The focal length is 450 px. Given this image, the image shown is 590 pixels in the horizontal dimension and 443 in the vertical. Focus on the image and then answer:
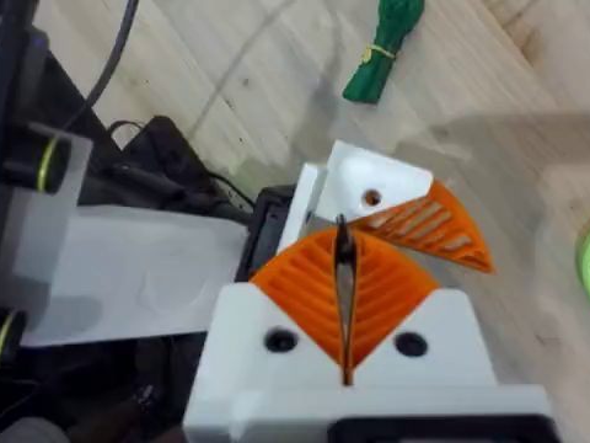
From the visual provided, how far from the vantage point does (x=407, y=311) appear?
0.427 ft

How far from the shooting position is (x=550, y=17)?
12.92 inches

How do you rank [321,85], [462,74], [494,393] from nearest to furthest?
[494,393] < [462,74] < [321,85]

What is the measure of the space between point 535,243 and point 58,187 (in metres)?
0.346

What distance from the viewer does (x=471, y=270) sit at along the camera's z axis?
0.384 metres

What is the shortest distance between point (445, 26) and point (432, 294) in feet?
0.994

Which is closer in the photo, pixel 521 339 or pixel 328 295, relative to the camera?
pixel 328 295

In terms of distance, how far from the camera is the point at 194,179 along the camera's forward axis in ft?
1.526

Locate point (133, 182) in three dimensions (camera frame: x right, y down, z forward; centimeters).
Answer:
(-9.6, -2.3, 27.6)

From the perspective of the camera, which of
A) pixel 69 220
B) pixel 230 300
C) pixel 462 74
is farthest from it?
pixel 462 74

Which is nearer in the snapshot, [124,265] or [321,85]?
[124,265]

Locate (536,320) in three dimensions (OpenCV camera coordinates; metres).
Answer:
(0.207, 0.085, 0.371)

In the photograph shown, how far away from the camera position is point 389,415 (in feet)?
0.298

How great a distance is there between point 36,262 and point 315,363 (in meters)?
0.122

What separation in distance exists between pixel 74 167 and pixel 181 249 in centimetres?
5.9

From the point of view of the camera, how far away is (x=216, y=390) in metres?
0.104

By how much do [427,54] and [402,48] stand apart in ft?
0.071

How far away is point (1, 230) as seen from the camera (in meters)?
0.164

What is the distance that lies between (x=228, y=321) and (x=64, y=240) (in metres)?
0.090

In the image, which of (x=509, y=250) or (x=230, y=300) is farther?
(x=509, y=250)

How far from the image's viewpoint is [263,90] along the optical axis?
0.429 meters

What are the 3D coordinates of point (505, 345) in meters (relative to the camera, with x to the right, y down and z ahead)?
(0.186, 0.109, 0.384)

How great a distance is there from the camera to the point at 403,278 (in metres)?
0.143
